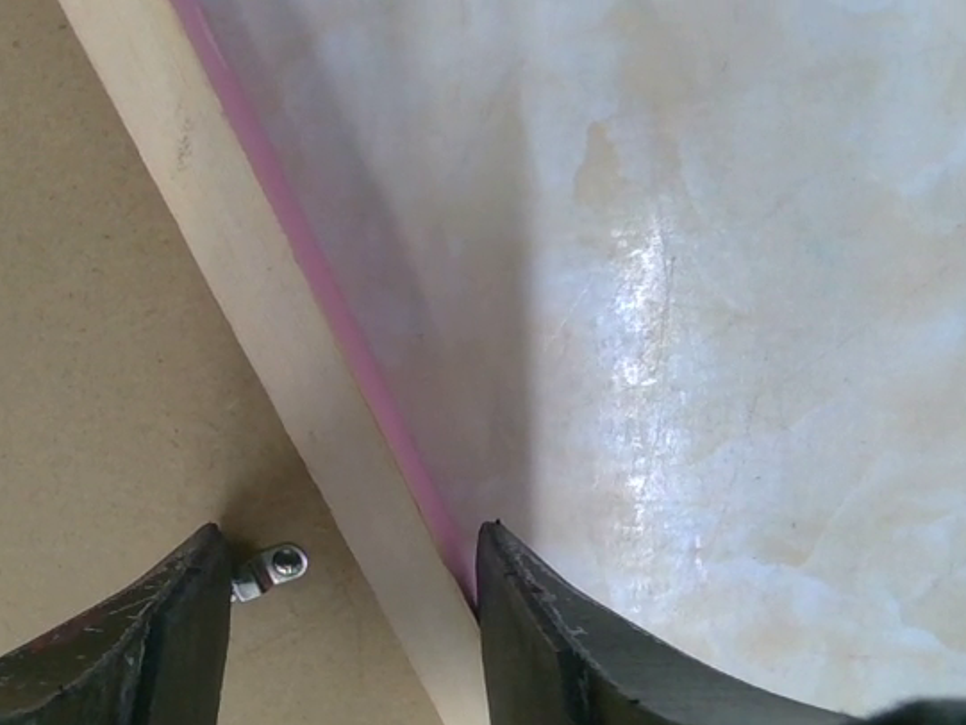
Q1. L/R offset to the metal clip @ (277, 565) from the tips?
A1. left 16 mm

